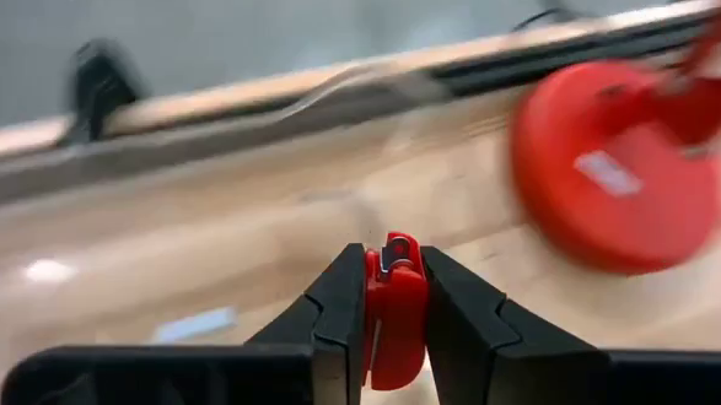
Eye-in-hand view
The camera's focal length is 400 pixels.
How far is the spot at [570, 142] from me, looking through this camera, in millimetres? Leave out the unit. 249
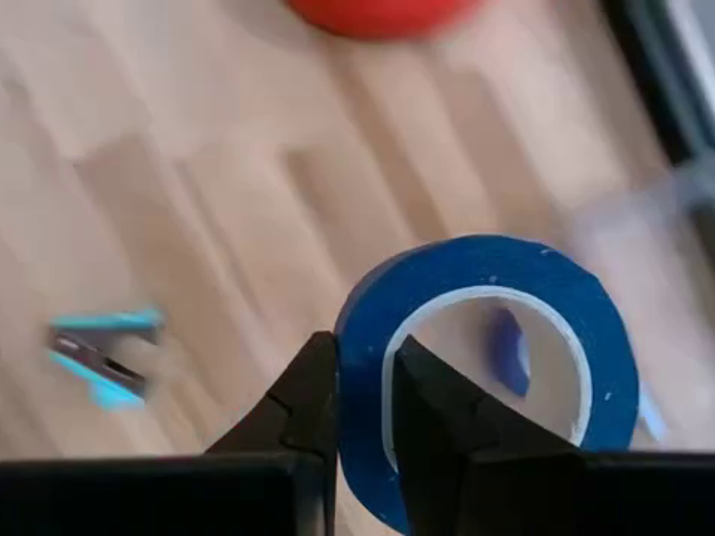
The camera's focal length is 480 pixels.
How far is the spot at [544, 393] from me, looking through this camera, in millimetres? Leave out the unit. 117
